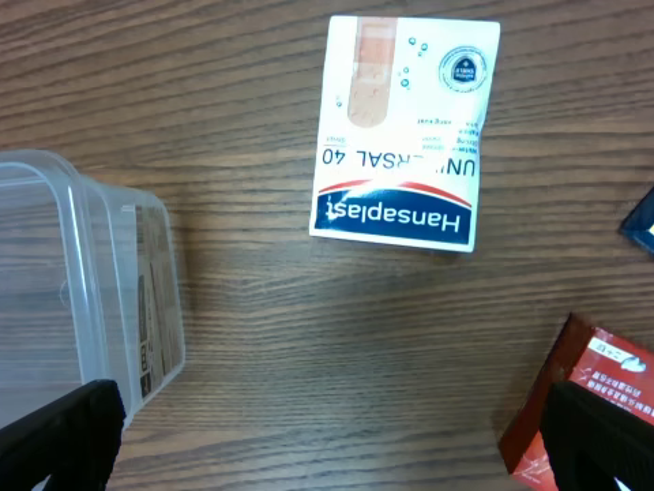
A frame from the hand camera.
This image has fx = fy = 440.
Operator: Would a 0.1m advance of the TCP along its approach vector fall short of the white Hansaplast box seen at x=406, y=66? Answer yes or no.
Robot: Yes.
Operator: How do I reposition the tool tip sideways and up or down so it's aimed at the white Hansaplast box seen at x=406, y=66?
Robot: Right: 0.037m, up: 0.061m.
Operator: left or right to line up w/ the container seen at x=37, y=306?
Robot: Left.
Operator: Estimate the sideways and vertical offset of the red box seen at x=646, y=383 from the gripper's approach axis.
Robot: Right: 0.152m, down: 0.076m.
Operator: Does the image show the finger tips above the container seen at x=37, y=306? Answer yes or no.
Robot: No.
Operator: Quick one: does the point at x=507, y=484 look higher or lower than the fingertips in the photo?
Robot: Lower.
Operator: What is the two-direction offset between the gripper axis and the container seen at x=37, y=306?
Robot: Left: 0.183m, down: 0.080m.
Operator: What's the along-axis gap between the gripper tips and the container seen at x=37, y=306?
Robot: About 0.162m.
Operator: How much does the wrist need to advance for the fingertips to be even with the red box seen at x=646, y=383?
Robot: About 0.091m.
